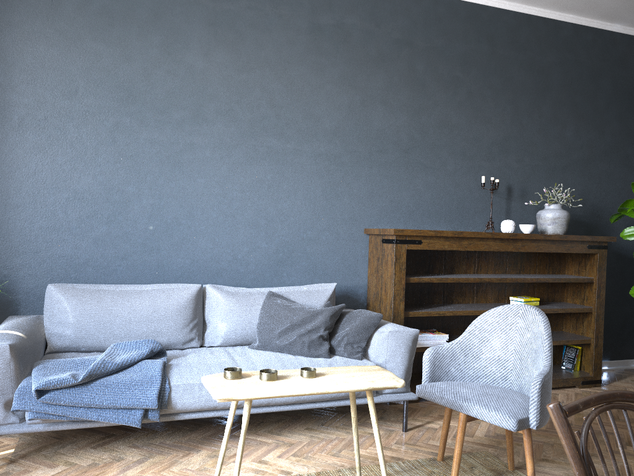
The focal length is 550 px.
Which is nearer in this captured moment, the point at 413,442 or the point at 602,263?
the point at 413,442

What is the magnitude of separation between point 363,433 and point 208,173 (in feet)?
6.20

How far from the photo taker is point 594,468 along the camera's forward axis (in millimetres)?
1065

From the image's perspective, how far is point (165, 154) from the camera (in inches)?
138

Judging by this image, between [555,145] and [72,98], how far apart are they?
145 inches

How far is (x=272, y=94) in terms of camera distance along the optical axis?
3.74 metres

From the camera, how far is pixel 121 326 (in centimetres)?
307

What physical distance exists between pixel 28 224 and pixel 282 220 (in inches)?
61.7

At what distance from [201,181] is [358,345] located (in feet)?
4.82

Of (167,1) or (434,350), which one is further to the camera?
(167,1)

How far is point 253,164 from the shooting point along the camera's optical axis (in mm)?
3709

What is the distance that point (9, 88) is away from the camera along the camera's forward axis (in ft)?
10.5

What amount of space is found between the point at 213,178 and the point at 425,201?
1600mm

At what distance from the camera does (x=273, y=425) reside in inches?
126

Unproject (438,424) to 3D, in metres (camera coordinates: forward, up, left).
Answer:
(3.29, -1.07, -0.73)

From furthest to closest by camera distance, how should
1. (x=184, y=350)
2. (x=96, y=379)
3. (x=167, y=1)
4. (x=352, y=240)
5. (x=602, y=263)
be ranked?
(x=602, y=263), (x=352, y=240), (x=167, y=1), (x=184, y=350), (x=96, y=379)

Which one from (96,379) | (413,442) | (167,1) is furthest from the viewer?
(167,1)

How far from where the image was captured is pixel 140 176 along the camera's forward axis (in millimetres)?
3467

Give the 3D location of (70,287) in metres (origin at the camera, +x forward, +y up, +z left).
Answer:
(3.07, -0.23, 1.38)

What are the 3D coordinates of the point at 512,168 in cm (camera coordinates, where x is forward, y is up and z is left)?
(443, 63, -158)

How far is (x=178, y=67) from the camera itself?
3520 mm

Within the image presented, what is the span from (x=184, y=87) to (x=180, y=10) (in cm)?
48

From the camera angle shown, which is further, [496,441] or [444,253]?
[444,253]
